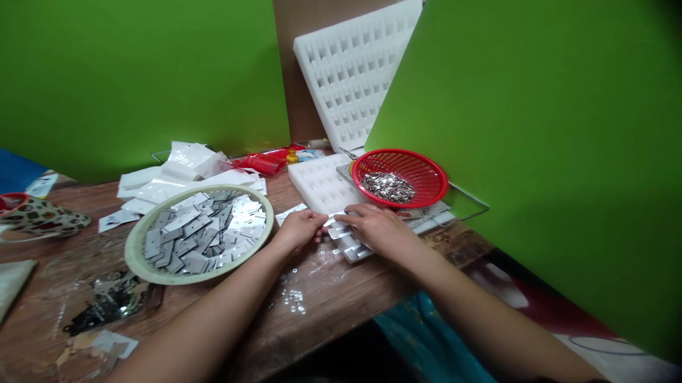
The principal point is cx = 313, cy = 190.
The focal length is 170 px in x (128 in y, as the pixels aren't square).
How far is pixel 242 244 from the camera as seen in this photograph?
289mm

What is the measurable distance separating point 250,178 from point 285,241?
27.0 centimetres

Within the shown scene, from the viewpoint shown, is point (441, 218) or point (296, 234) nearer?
point (296, 234)

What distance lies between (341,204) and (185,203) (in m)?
0.325

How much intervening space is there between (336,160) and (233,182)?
29.1 cm

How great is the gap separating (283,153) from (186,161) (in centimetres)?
29.1

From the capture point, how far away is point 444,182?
29.7 cm

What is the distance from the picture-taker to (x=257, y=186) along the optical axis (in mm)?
449

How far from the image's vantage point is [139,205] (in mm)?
387

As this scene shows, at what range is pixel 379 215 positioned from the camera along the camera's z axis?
0.255 meters

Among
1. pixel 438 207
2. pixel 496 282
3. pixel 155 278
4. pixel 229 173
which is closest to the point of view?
pixel 155 278

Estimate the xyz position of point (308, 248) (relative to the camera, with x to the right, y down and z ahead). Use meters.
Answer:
(-0.010, 0.165, 0.359)

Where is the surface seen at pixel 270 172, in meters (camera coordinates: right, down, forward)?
(-0.122, -0.066, 0.482)

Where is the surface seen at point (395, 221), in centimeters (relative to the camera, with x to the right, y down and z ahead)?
(12.5, 6.3, 25.3)

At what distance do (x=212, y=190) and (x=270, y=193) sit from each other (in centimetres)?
14.3

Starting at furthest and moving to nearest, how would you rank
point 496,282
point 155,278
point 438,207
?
1. point 496,282
2. point 438,207
3. point 155,278

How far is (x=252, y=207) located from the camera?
347 millimetres

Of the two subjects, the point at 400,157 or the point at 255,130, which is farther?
the point at 255,130

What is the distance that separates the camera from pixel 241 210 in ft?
1.114

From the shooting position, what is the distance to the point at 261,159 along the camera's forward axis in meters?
0.486

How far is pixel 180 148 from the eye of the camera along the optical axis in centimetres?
44.8

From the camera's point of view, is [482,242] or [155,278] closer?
[155,278]

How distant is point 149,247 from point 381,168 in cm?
48.3
